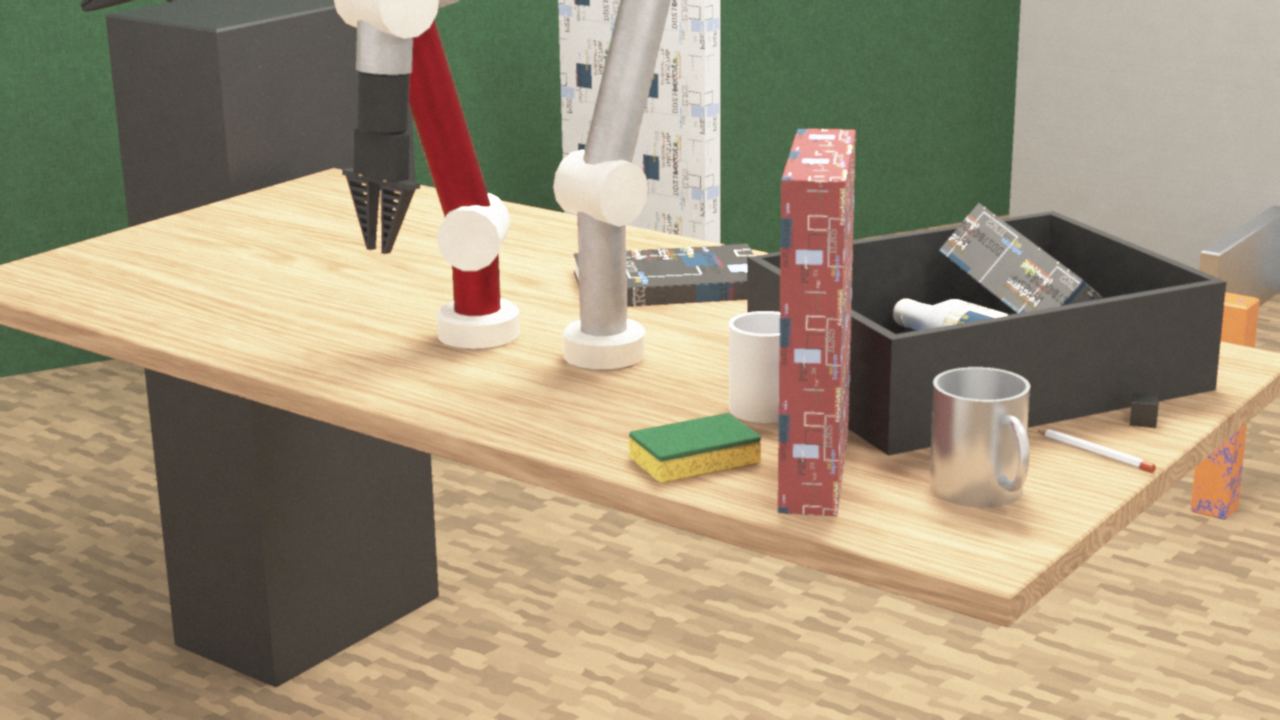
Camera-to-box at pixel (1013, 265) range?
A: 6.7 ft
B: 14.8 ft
A
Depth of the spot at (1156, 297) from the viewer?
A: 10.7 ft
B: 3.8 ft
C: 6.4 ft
C
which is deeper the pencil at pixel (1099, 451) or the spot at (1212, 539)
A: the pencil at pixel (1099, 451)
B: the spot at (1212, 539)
B
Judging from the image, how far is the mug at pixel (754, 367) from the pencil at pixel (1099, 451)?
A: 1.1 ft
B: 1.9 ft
A
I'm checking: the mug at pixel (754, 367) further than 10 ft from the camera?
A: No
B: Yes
A
